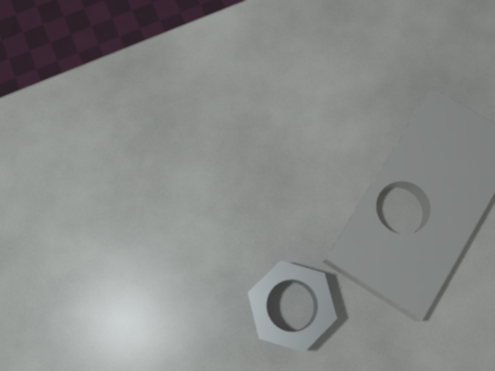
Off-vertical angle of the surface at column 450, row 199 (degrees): 90
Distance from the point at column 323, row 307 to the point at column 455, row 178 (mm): 96
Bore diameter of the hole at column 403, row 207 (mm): 28
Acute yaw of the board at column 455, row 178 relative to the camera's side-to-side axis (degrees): 57
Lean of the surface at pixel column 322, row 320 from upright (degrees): 90
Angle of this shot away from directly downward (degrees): 13
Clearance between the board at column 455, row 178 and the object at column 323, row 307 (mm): 7
